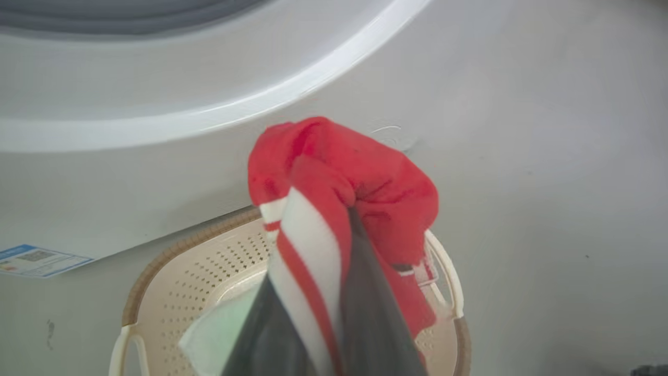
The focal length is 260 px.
### Kindly provide the distance between the surface at (x=86, y=114) and the surface at (x=166, y=144). A rough figure will do.
58 mm.

### the depth at the surface at (x=340, y=77)? A rough figure will do.
238 mm.

### From the camera's viewpoint, is the surface at (x=524, y=260) closer in than the surface at (x=166, y=144)?
No.

### Which sits further from the lens, the surface at (x=599, y=269) or the surface at (x=505, y=115)?
The surface at (x=505, y=115).

### camera to the surface at (x=86, y=114) distance pls
A rough figure will do.
190 mm.

